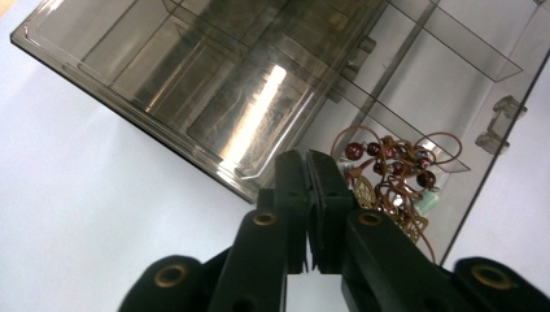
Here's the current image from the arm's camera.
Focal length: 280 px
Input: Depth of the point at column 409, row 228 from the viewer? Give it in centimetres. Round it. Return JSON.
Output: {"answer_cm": 15}
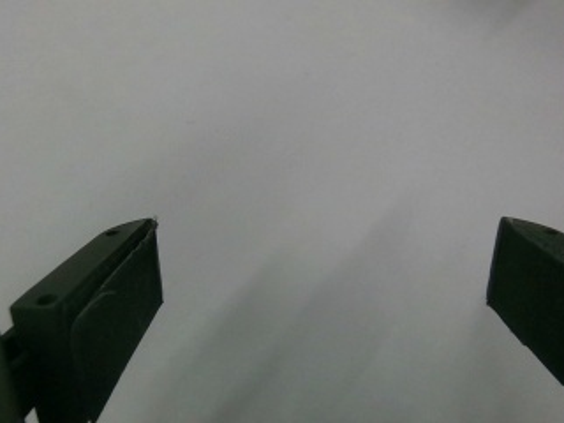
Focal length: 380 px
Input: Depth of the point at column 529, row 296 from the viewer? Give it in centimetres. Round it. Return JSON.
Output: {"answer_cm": 8}
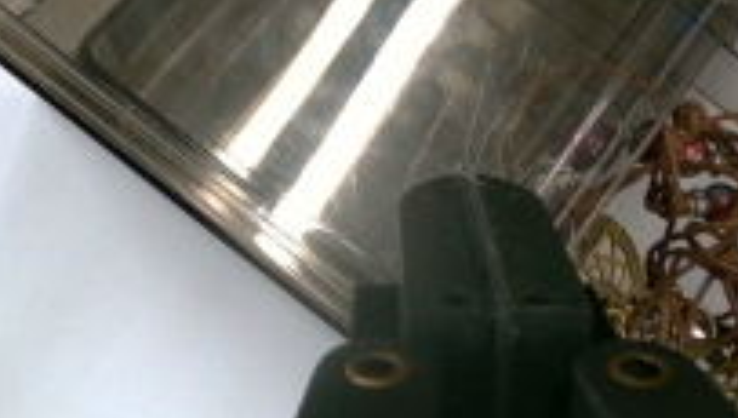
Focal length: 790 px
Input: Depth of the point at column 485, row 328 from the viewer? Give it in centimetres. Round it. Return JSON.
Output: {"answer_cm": 8}
